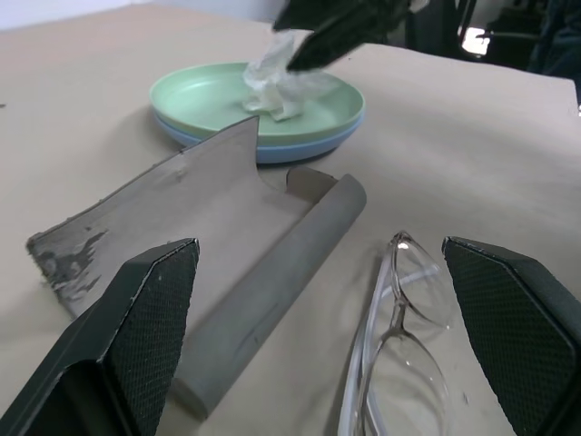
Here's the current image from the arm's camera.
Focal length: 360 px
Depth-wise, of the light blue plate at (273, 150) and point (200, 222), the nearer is point (200, 222).
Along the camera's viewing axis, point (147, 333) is 6.8 cm out.
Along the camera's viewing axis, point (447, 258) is 10.3 cm out.
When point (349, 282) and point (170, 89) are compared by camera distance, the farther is point (170, 89).
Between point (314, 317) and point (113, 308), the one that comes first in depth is point (113, 308).
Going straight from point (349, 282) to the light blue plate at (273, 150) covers 12.0 cm.
